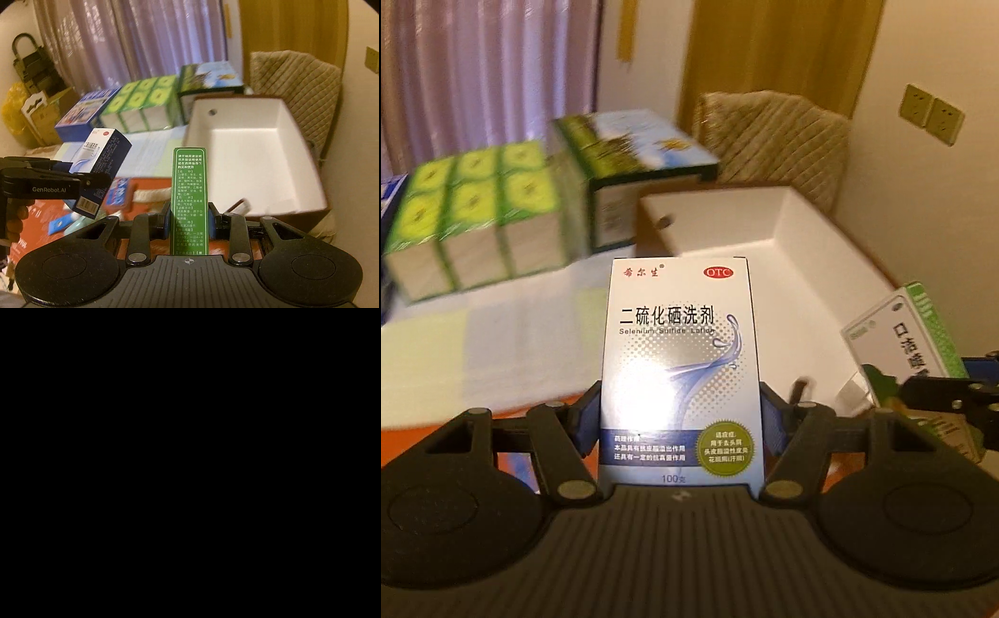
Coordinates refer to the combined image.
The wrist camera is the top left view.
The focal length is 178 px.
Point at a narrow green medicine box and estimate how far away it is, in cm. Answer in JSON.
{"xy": [190, 189], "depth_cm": 13.1}
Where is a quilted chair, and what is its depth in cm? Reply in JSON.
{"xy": [296, 80], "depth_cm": 54.9}
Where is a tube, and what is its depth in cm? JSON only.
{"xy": [58, 224], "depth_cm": 36.6}
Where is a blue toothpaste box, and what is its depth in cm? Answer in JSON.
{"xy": [118, 192], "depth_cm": 39.2}
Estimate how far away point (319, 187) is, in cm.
23.3
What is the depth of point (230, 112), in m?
0.479
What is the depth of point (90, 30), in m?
1.100
